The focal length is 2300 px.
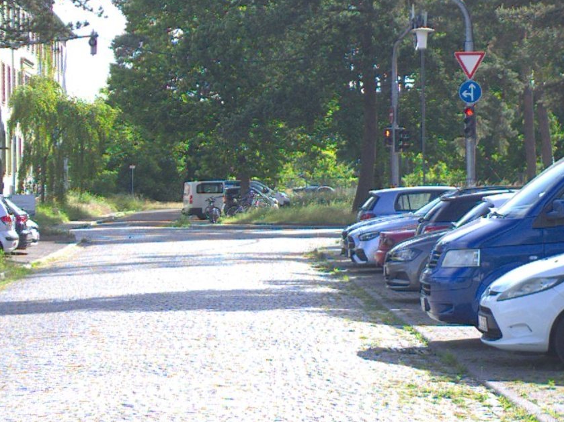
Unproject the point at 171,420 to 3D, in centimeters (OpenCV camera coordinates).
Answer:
(-71, 134, 1473)

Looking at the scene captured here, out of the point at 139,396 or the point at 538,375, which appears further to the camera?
the point at 538,375

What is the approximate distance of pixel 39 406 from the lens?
52.4ft

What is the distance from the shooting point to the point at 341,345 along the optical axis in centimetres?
2249

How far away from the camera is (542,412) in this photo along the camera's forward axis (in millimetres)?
16201

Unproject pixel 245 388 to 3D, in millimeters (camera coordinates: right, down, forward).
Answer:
(-283, 1349, 17536)

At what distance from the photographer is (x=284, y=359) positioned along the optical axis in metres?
20.4

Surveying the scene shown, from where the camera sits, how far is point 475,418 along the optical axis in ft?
52.4

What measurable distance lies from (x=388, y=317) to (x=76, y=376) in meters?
9.84

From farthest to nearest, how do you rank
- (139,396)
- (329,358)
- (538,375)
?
(329,358), (538,375), (139,396)

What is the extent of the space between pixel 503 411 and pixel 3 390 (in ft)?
12.3

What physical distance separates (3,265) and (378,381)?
69.4 ft

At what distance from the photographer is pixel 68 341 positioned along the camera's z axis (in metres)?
22.6

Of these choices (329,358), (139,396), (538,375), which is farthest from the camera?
(329,358)

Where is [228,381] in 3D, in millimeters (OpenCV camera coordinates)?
(-423, 1344, 18271)

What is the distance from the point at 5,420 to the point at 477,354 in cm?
753

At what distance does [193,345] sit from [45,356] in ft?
5.82

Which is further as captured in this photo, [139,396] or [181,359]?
[181,359]

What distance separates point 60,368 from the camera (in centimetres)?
1920

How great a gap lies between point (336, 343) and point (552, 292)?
3424mm

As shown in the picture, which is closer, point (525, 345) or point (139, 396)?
point (139, 396)

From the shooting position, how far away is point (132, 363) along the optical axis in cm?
1962

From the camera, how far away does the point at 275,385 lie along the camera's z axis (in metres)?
18.0
